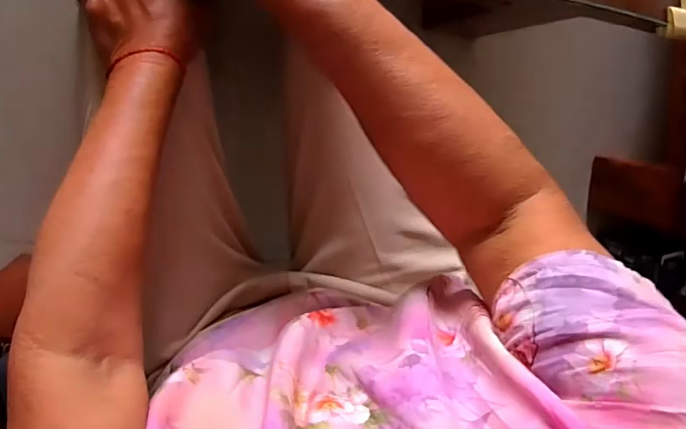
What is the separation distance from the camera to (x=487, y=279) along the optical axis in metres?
0.307

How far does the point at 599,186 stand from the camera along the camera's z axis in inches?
41.40

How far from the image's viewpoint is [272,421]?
0.252 meters

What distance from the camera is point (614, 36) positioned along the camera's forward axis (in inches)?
38.86

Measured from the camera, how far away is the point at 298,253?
20.10 inches

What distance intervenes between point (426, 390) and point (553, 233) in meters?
0.113

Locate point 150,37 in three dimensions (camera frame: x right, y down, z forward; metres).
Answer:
(-0.141, -0.123, 0.347)

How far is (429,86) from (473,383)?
0.173 metres

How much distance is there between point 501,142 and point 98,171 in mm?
239

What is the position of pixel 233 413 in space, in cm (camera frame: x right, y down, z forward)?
(-6.2, 11.3, 27.9)

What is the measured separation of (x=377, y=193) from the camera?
44.5cm

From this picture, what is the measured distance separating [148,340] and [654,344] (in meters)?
0.355

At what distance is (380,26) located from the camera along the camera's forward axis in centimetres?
29.7

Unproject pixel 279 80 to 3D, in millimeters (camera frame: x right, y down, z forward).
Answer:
(-58, -119, 461)

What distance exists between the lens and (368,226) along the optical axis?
44.8cm

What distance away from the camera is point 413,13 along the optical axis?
0.908 meters
